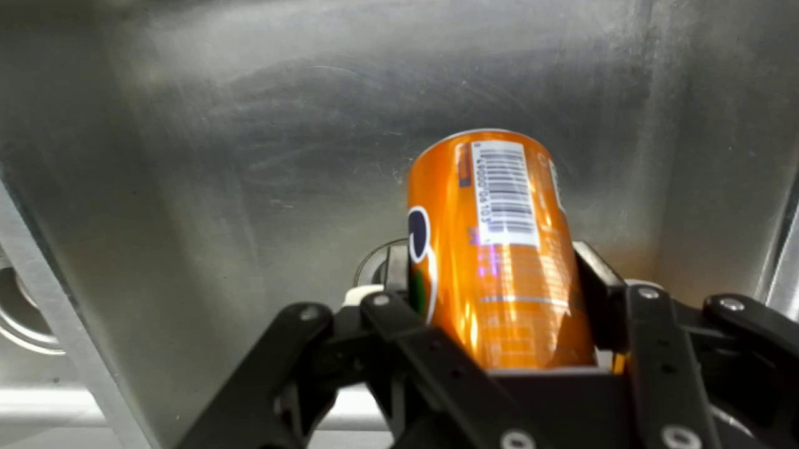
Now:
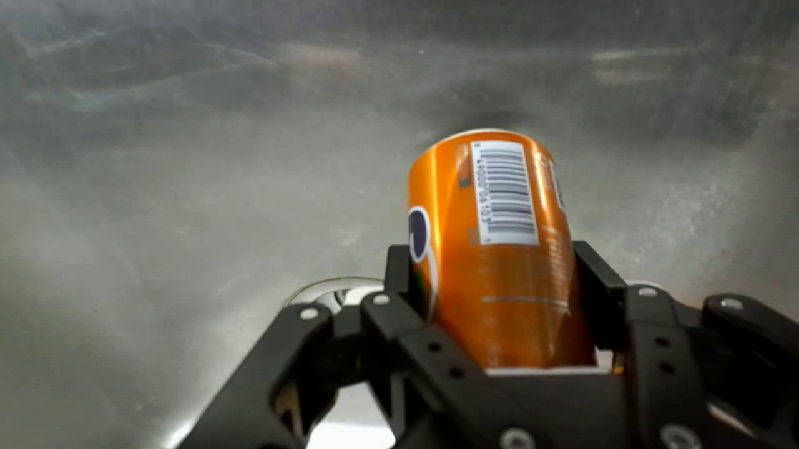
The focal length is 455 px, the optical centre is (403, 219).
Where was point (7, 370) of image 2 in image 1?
[173, 305]
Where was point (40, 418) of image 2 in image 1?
[186, 353]
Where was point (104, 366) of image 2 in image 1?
[223, 333]
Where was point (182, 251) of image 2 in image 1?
[289, 222]
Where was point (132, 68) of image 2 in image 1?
[274, 86]
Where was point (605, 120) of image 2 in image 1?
[561, 86]
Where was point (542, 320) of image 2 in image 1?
moved
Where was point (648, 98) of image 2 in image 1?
[583, 67]
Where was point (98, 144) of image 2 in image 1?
[247, 140]
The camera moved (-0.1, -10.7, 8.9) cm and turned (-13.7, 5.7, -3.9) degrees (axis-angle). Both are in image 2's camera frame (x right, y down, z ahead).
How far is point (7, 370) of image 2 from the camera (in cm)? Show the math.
Same point in image 1: (173, 305)
Lens distortion: small
Without the rotation = (173, 305) rotated by (13.7, -5.7, 3.9) degrees = (114, 179)
Parallax in y = 179 − 370 = -191 px
Pixels from centre = 179 − 219 = -40 px
Depth = (focal length × move down − pixels from centre × move ahead) ÷ parallax = (455 × (-10.7) − (-40) × 8.9) ÷ (-191) = (-4868.5 − (-356)) ÷ (-191) = -4512.5 ÷ (-191) = 23.6 cm
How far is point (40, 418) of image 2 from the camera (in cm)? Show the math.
Same point in image 1: (186, 353)
Lens distortion: small
Without the rotation = (186, 353) rotated by (13.7, -5.7, 3.9) degrees = (132, 228)
Parallax in y = 228 − 418 = -190 px
Pixels from centre = 228 − 219 = 9 px
Depth = (focal length × move down − pixels from centre × move ahead) ÷ parallax = (455 × (-10.7) − 9 × 8.9) ÷ (-190) = (-4868.5 − 80.1) ÷ (-190) = -4948.6 ÷ (-190) = 26.0 cm
